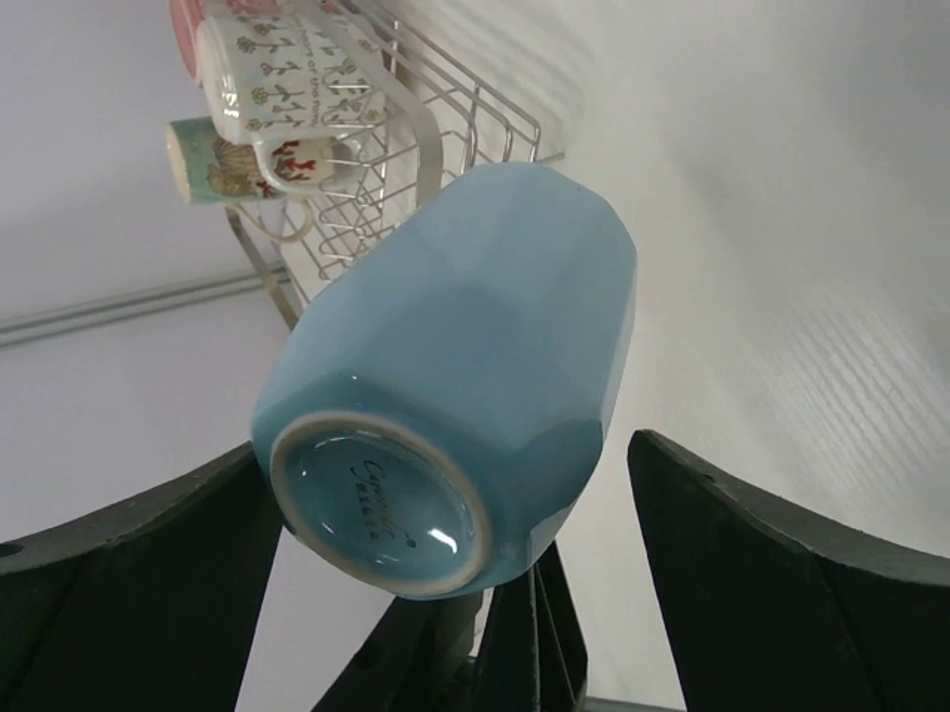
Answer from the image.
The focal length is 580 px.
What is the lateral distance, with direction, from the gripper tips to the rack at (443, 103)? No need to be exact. 0.02 m to the left, more or less.
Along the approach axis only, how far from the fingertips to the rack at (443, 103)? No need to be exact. 0.35 m in the pointing direction.
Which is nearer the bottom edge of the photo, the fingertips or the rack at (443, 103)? The fingertips are nearer the bottom of the photo than the rack at (443, 103).
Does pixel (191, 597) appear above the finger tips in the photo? No.
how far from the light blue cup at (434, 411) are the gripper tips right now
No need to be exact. About 0.05 m straight-line.
